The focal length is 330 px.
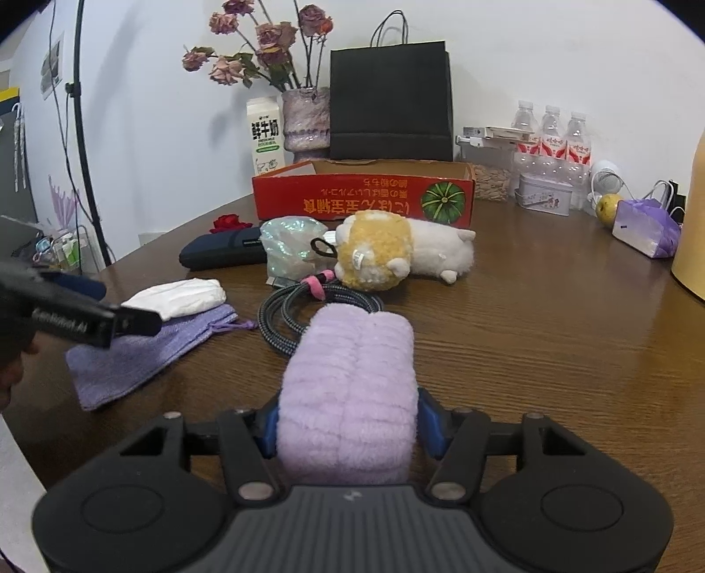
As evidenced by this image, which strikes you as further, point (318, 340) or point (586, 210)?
point (586, 210)

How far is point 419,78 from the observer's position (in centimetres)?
49.2

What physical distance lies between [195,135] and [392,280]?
0.976 meters

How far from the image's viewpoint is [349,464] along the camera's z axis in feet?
0.305

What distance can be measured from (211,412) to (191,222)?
1.653ft

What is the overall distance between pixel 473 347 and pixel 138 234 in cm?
143.3

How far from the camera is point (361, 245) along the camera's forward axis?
22.7 centimetres

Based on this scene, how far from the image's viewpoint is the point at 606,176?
0.483m

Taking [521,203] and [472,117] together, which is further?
[472,117]

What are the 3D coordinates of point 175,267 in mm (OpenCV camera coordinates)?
(-224, -64, 365)

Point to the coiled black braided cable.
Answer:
(317, 303)

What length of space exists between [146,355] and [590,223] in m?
0.694

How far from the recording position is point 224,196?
3.034 ft

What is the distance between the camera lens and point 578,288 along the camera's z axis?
0.904ft

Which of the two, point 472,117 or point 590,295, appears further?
point 472,117

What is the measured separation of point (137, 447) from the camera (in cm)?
6.7

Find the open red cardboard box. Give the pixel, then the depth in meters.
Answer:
(365, 195), 0.423 meters

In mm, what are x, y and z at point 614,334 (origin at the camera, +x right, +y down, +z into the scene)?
(216, 13, 209)

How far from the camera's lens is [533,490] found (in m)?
0.051

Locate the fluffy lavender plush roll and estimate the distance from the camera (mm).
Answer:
(352,378), 112 mm
